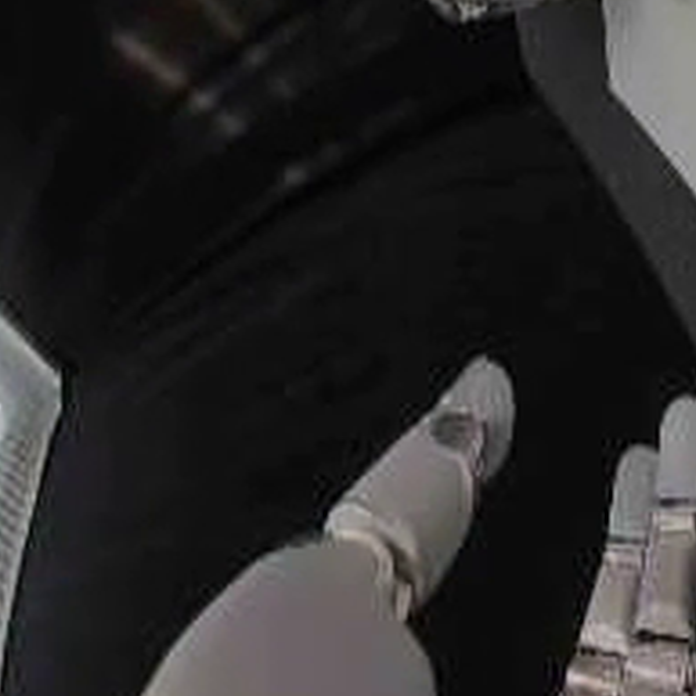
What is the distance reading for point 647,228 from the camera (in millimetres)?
424

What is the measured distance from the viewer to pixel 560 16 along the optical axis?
0.502 m

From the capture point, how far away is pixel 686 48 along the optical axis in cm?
25.9

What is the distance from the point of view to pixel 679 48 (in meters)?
0.268

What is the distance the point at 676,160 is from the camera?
32.1cm

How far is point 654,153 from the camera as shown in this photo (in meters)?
0.360

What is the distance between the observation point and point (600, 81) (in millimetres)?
443

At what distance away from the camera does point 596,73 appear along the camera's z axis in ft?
1.469
